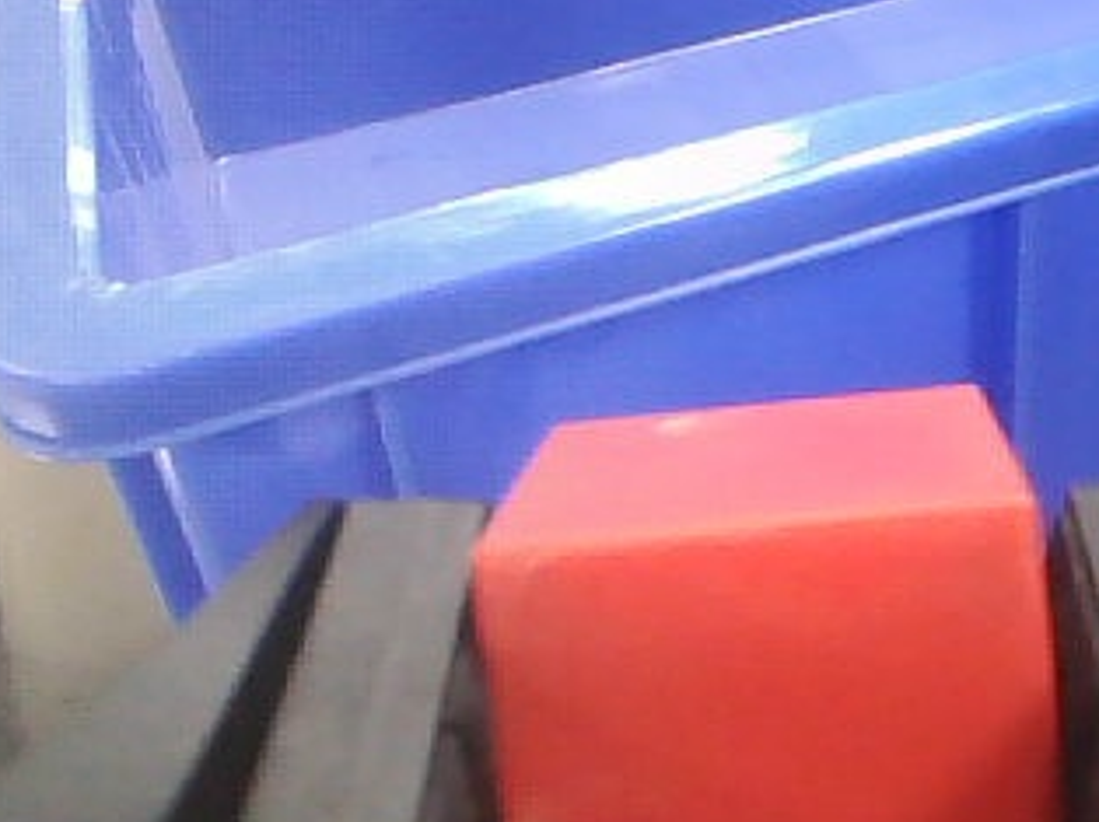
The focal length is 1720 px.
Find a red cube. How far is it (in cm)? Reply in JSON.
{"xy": [768, 739], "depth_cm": 10.3}
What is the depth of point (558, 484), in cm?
11.4
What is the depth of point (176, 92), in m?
0.510
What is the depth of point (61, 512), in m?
0.432
